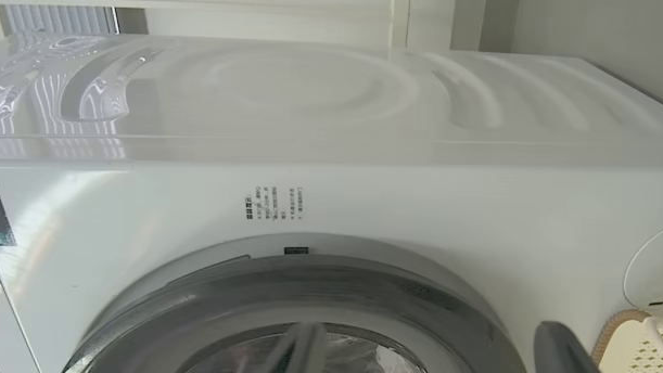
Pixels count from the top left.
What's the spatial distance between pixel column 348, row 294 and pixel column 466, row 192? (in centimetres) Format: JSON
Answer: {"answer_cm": 12.3}
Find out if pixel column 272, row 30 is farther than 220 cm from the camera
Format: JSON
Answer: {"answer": false}
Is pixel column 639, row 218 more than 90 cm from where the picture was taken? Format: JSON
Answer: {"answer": false}
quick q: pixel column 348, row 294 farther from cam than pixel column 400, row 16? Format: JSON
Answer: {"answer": false}
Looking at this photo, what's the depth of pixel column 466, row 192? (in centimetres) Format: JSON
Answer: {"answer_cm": 41.6}
